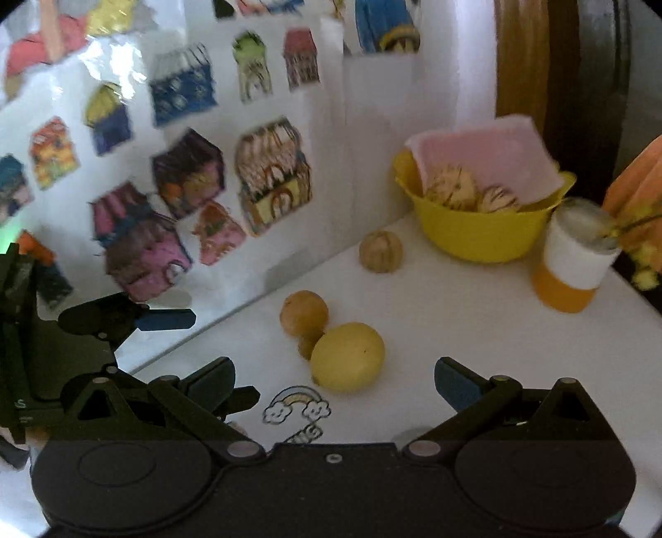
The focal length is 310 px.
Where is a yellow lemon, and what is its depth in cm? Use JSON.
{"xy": [348, 357], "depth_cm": 22.8}
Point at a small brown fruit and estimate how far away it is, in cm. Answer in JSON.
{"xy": [380, 251], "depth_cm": 33.4}
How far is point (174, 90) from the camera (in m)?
0.18
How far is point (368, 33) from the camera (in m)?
0.25
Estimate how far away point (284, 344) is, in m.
0.30
